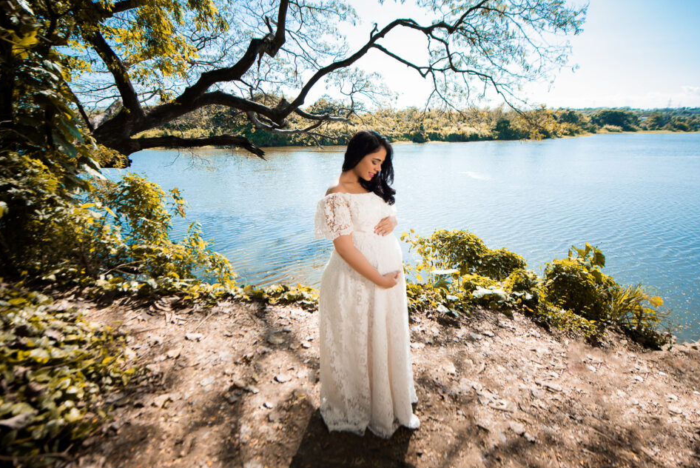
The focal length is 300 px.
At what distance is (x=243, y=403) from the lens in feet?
7.84

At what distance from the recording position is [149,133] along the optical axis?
22.7 metres

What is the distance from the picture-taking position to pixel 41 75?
3044 mm

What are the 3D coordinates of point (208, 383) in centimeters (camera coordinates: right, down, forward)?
(-117, 123, 255)

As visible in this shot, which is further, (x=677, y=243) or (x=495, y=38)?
(x=677, y=243)

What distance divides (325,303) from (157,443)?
134 cm

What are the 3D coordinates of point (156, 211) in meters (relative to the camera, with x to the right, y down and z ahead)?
(-3.10, -0.37, 4.92)

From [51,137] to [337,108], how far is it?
8.68 m

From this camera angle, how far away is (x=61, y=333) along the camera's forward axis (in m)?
2.03

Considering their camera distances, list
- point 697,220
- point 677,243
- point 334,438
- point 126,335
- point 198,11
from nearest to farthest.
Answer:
1. point 334,438
2. point 126,335
3. point 198,11
4. point 677,243
5. point 697,220

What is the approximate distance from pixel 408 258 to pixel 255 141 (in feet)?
107

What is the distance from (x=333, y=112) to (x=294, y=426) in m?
10.2

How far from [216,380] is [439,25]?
9641 mm

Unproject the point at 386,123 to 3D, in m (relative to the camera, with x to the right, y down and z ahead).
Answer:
(1.34, -3.98, 10.66)

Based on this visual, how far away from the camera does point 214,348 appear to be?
3.00m

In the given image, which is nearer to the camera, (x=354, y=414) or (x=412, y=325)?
(x=354, y=414)

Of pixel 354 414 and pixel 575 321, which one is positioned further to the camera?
pixel 575 321

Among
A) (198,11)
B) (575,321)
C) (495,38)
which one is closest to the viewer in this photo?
(575,321)

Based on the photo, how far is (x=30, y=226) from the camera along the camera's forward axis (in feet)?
11.2

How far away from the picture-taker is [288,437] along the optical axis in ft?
6.95

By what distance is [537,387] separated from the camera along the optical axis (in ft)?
9.26

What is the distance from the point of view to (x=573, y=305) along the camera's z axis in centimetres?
449

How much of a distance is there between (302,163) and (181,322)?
82.7ft
